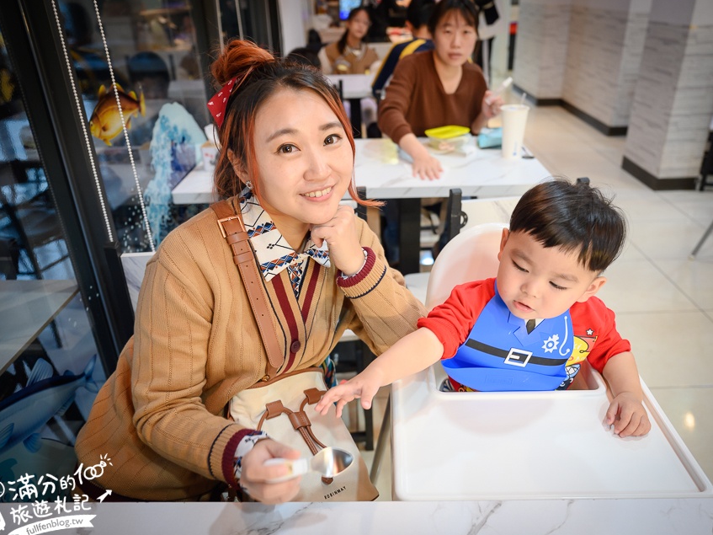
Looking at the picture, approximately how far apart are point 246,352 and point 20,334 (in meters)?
0.66

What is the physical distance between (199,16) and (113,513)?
2.86 metres

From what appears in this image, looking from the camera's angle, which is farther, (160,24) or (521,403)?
(160,24)

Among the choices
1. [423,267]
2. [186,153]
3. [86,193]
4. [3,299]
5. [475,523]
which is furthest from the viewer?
[423,267]

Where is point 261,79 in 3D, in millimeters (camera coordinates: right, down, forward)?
(-185, -367, 1038)

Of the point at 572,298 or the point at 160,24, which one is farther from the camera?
the point at 160,24

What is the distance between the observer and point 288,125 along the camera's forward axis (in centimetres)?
100

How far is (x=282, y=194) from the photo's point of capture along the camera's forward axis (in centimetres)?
104

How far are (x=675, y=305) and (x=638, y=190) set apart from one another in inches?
74.4

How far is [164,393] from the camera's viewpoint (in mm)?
1000

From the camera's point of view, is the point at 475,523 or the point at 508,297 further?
the point at 508,297

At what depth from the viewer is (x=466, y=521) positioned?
0.73 metres

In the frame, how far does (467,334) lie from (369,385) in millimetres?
280

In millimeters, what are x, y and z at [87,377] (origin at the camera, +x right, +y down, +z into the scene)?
(-882, 359, 1768)

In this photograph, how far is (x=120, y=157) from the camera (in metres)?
1.85

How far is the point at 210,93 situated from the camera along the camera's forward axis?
3.02 metres

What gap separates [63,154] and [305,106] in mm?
853

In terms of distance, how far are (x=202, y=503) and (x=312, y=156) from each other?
63 centimetres

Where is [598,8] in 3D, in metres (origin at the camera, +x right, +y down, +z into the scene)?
(2.88, -3.08, 6.14)

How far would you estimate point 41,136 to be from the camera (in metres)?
1.45

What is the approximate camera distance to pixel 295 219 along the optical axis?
1150mm

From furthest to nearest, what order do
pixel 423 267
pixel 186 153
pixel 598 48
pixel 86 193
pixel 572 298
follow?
pixel 598 48
pixel 423 267
pixel 186 153
pixel 86 193
pixel 572 298

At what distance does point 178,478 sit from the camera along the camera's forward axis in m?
1.11
